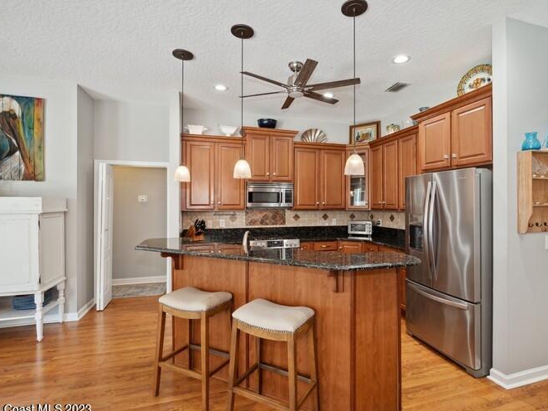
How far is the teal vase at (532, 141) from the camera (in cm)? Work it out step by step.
Edges: (521, 144), (541, 144)
Actual size ≈ 16.1 cm
Size in pixels = 541 − 521 = 20 px
Focal length ≈ 280 px
Depth = focal length × actual size ÷ size in pixels = 280 × 16.1 ÷ 20 = 225.4 cm
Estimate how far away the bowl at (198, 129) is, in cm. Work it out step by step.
Edges: (186, 128), (207, 129)
Actual size ≈ 31.6 cm
Size in pixels = √((207 − 186)² + (129 − 128)²) = 21 px
Depth = focal length × actual size ÷ size in pixels = 280 × 31.6 ÷ 21 = 421.3 cm
